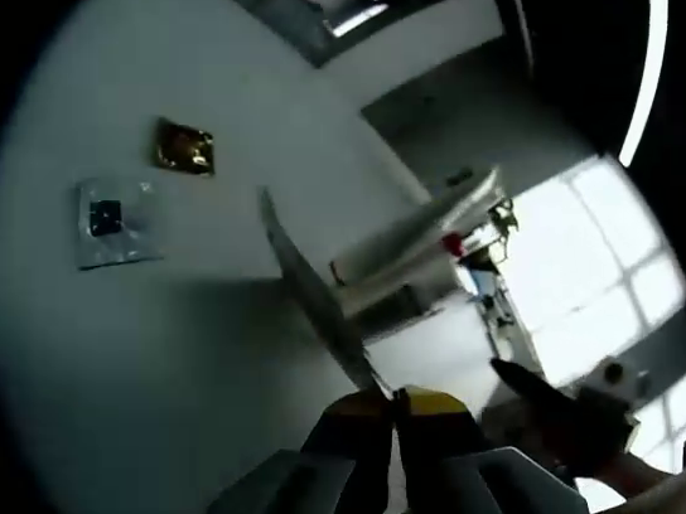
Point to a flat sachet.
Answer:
[314, 294]

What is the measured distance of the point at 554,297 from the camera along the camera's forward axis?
1.694 metres

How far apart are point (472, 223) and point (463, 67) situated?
11.607ft

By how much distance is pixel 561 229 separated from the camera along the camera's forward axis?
1.754 meters

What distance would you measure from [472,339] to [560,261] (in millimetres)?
1825

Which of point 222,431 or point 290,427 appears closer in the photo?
point 222,431

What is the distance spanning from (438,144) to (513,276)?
1.601 metres

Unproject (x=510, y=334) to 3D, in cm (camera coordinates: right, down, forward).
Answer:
(95.4, 44.6, 127.9)

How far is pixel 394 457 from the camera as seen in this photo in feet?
0.630

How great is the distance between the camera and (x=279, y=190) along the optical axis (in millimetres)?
281

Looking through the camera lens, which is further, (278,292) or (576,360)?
(576,360)

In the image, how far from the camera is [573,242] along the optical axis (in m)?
1.670

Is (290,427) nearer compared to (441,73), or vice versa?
(290,427)

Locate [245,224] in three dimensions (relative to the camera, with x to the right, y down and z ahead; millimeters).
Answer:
(-83, -27, 215)

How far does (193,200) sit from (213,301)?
0.265 ft

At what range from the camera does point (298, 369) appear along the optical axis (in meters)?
0.180

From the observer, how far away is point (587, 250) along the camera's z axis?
1.575 meters

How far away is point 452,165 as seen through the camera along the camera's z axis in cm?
247.5
